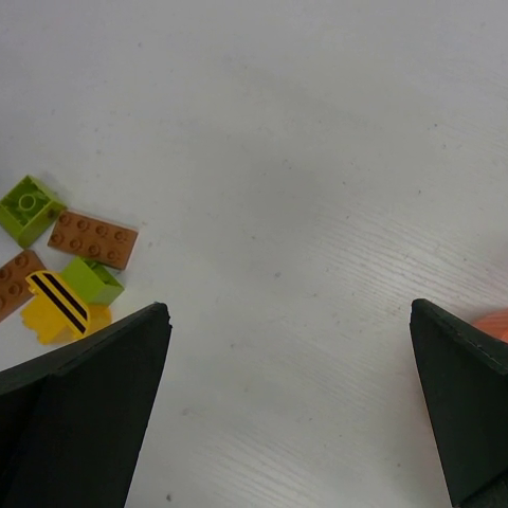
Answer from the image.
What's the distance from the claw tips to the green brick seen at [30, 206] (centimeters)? 28.5 centimeters
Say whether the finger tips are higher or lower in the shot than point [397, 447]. higher
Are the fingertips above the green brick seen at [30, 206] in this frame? no
